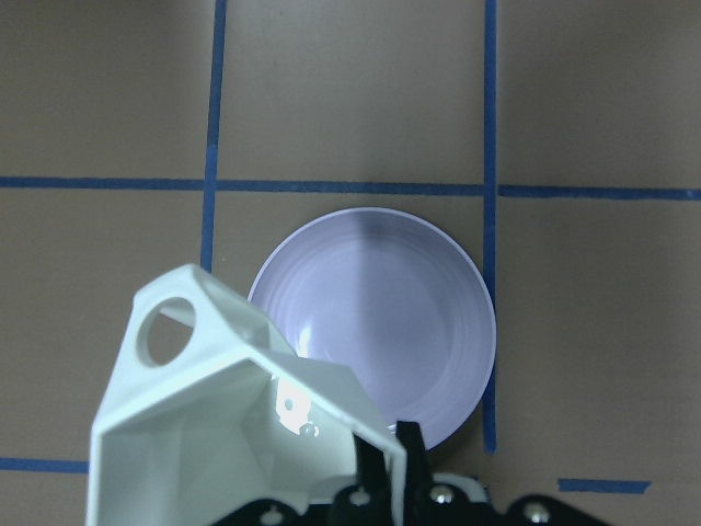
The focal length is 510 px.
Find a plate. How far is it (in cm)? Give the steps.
Location: (370, 290)
Endpoints: (294, 233), (486, 382)
Apparent size = sqrt((486 - 294)^2 + (382 - 233)^2) = 243 px
True size ≈ 19.1 cm
Distance = focal length * true size / apparent size = 510 * 19.1 / 243 = 40.1 cm
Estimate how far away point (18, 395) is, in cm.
42.8
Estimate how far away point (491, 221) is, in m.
0.426
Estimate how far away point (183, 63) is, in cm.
44.4
